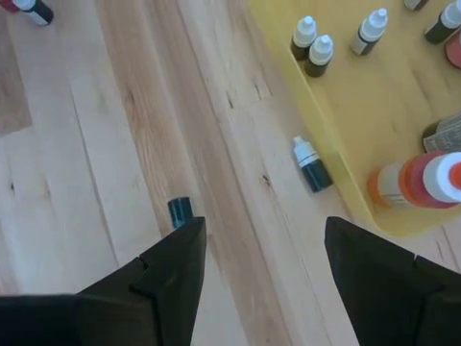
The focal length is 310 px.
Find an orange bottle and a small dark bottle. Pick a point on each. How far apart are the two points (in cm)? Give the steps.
Orange bottle: at (427, 181), depth ≈ 17.6 cm
Small dark bottle: at (313, 165), depth ≈ 25.1 cm
Offset across the image ≈ 4.8 cm
Depth offset = 25.1 − 17.6 = 7.5 cm
Straight-line distance = √(offset across the image² + depth offset²) = √(4.8² + 7.5²) = 8.9 cm
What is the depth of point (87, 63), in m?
0.290
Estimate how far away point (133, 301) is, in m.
0.053
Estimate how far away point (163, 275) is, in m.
0.067
